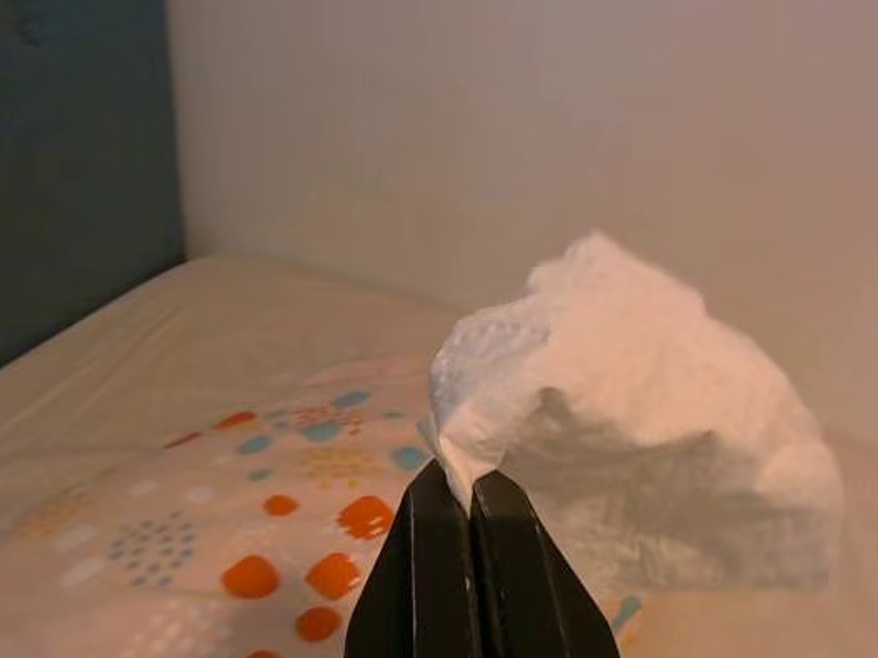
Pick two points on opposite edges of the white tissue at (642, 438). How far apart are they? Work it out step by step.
Actual span ≈ 8.1 cm
Edges: (460, 323), (832, 558)
Span in pixels = √((832 − 460)² + (558 − 323)²) = 440 px
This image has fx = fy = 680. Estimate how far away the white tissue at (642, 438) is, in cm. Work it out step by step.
Distance = focal length × actual span / span in pixels = 680 × 8.1 / 440 = 12.5 cm
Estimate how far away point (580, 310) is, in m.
0.122
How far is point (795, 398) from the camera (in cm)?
13.0
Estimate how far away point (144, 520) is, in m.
0.409
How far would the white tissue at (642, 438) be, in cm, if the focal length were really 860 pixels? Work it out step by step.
Distance = focal length × actual span / span in pixels = 860 × 8.1 / 440 = 15.8 cm
